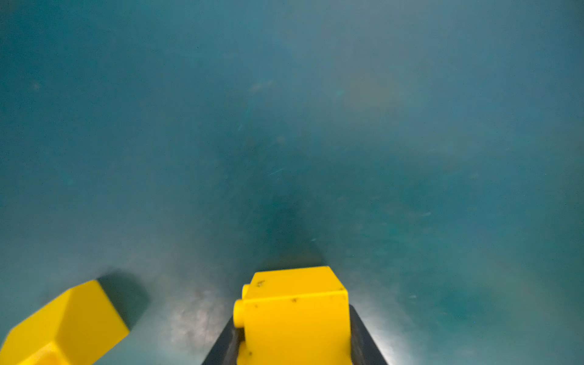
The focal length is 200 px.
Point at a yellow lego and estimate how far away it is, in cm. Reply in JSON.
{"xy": [290, 311], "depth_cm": 7.7}
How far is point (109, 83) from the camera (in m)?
0.11
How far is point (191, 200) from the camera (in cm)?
10.8
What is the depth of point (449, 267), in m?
0.11
